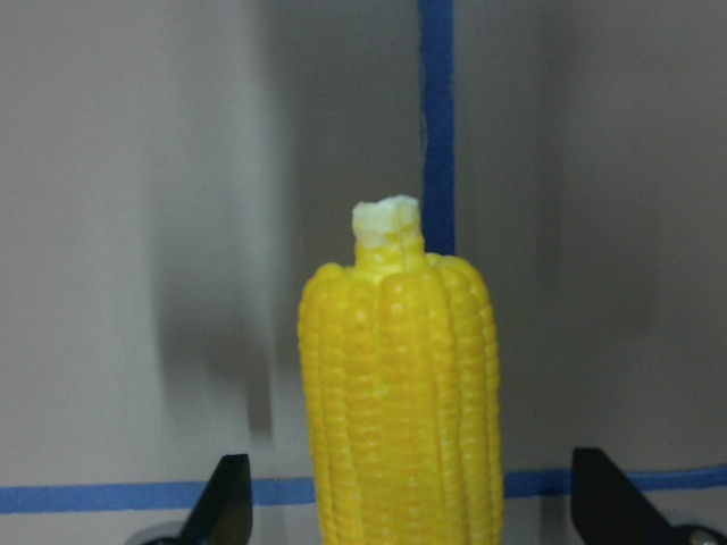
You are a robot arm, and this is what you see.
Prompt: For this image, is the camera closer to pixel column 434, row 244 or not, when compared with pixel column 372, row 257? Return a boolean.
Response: false

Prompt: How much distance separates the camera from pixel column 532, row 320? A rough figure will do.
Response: 17 cm

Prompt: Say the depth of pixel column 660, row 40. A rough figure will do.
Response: 16 cm

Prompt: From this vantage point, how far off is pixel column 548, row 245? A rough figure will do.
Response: 17 cm

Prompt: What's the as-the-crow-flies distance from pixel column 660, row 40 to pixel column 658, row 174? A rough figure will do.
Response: 4 cm

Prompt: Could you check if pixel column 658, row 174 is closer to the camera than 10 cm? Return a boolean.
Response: false

